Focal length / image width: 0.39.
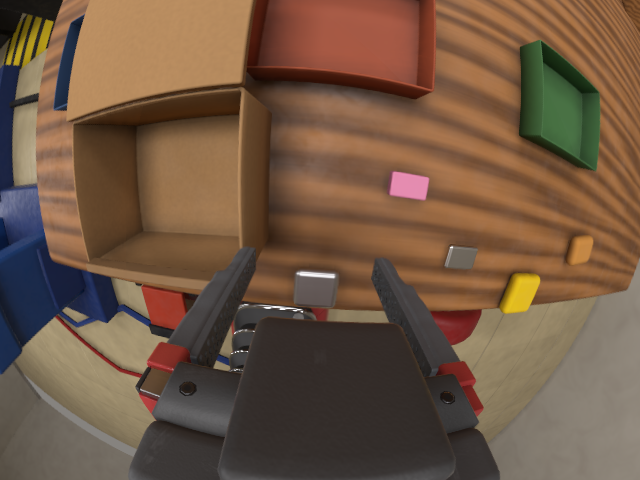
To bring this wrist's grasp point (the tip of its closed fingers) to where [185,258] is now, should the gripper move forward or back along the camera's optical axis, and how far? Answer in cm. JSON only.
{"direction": "forward", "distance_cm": 6.8}

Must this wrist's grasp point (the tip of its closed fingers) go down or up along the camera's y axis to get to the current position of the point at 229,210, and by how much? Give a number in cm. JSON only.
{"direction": "up", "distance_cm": 5.4}

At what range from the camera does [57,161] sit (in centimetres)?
25.3

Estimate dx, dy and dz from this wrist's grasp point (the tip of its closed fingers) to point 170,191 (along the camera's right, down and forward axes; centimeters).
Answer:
(-19.7, -8.1, 11.8)

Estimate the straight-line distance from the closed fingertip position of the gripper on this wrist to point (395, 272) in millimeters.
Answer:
54

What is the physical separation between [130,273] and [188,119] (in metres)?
0.197

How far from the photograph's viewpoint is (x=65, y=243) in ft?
1.012

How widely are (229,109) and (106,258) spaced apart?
22.0cm

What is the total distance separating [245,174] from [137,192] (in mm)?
224

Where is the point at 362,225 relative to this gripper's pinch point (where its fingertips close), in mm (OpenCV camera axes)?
(57, -35, 143)

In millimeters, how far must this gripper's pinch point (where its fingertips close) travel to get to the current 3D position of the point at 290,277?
175

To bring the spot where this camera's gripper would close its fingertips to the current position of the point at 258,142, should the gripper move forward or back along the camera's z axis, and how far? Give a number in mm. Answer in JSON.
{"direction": "forward", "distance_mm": 44}

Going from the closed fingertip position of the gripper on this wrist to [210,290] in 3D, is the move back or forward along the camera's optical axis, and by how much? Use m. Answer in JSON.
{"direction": "back", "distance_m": 0.061}

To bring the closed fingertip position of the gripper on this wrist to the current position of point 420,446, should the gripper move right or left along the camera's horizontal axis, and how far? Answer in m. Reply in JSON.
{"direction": "right", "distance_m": 0.017}

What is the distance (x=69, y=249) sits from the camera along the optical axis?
0.313m

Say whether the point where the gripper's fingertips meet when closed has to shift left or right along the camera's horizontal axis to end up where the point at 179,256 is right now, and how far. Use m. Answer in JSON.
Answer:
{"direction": "left", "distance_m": 0.149}

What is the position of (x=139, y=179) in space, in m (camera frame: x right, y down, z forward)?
(-0.254, -0.085, 0.277)

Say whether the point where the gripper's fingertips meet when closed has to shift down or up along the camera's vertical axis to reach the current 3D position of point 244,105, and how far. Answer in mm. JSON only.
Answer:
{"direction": "up", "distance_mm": 113}

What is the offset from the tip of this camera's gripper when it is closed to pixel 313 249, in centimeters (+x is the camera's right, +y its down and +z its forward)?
(-0.5, -0.4, 15.3)

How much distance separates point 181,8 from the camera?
110 millimetres
